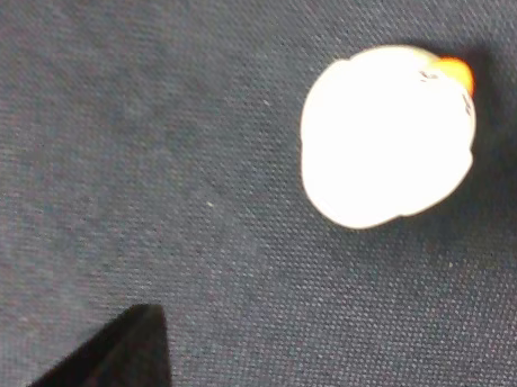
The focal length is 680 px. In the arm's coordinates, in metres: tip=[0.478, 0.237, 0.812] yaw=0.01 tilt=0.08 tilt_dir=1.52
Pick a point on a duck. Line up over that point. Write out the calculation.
Duck: at (386, 134)
Where the gripper would land: (358, 226)
Error right in the image ≈ 0.007 m
Error up in the image ≈ 0.027 m
Image right, in the arm's axes = (cos(yaw), sin(yaw)) = (cos(0.01), sin(0.01)) = (1.000, 0.010)
Image up, in the arm's axes = (-sin(yaw), cos(yaw)) = (-0.010, 1.000)
Move = error right × image right + error up × image up = 0.007 × (1.000, 0.010) + 0.027 × (-0.010, 1.000) = (0.007, 0.027) m
New position = tip + move = (0.478, 0.237) + (0.007, 0.027) = (0.485, 0.264) m
Length of the move = √(0.007² + 0.027²) = 0.028 m
Lined up already (within 0.02 m)? 0.028 ≥ 0.02, so no
